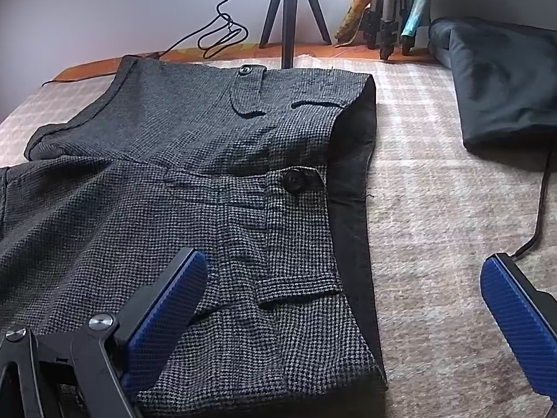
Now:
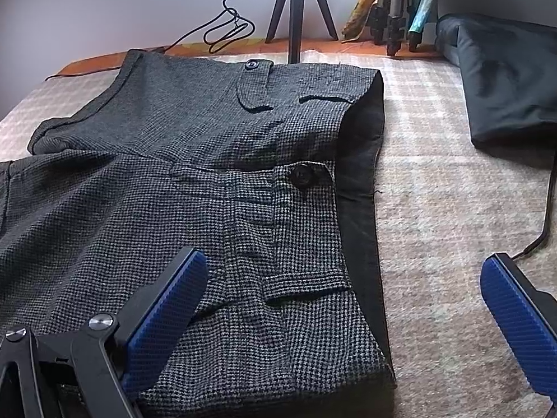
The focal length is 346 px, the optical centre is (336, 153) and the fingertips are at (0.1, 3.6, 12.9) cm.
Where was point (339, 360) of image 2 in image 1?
[330, 362]
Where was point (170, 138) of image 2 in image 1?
[164, 144]
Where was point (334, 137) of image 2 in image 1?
[326, 142]
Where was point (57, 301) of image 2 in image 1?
[54, 305]
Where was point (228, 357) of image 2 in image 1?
[222, 360]
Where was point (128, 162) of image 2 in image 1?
[123, 168]
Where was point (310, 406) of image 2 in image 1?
[302, 407]
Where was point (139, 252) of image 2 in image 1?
[134, 257]
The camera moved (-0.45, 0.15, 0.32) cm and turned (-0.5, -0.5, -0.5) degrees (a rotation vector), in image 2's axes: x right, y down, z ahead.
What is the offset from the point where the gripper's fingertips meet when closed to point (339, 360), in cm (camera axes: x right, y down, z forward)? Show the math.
Match in image 1: (330, 362)
Lens distortion: too large to triangulate
Depth by eye ≈ 16.8 cm
Right of the camera ≈ 0.2 cm
Down from the camera ≈ 11.5 cm
Offset = (right, down, depth) - fingertips = (0.2, 11.5, 16.8) - (0.1, 3.6, 12.9) = (0.1, 7.9, 3.9) cm
Between the fingers? no
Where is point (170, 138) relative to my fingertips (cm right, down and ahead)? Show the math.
Match in image 1: (164, 144)
Lens distortion: too large to triangulate
Depth by eye ≈ 30.6 cm
Right of the camera ≈ -16.1 cm
Down from the camera ≈ -1.4 cm
Offset = (right, down, depth) - fingertips = (-16.1, -1.4, 30.6) - (0.1, 3.6, 12.9) = (-16.2, -5.0, 17.7) cm
Between the fingers? no
